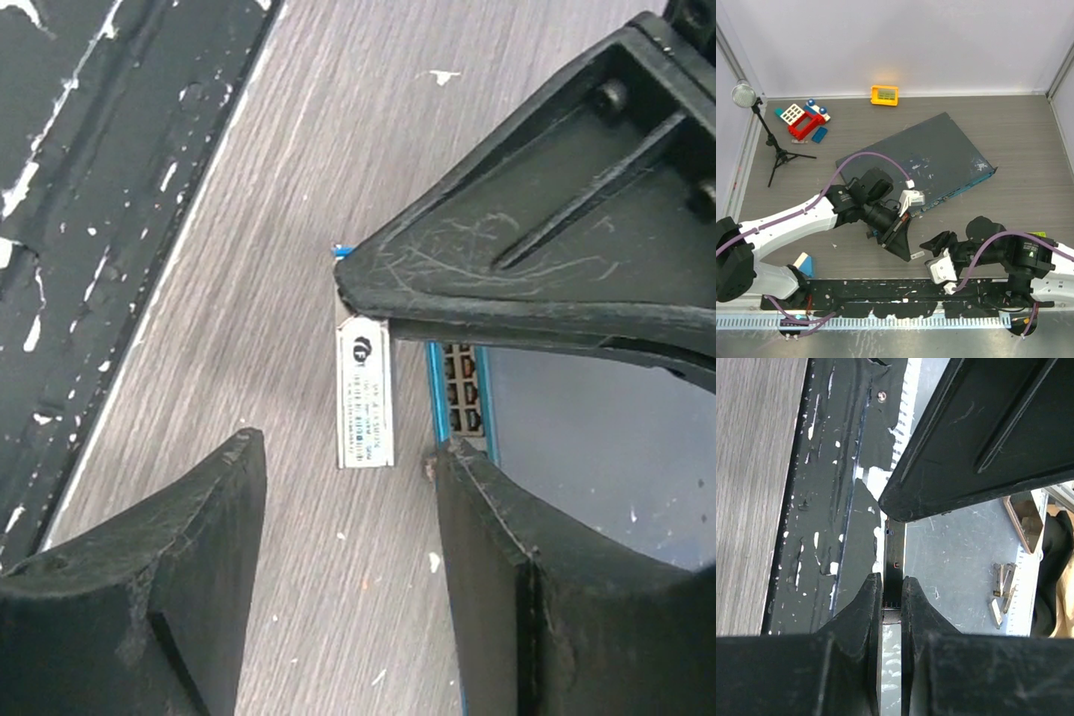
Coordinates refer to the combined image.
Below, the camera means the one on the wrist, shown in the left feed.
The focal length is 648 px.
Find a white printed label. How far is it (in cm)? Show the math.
Position in the image: (364, 391)
Edges: (363, 316), (365, 466)
Span in pixels = √((365 − 363)² + (466 − 316)²) = 150 px
Physical span ≈ 3.5 cm
Depth = focal length × physical span ÷ span in pixels = 648 × 3.5 ÷ 150 = 15.1 cm
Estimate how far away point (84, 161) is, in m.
0.263
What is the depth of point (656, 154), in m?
0.136
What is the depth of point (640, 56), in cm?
13.1
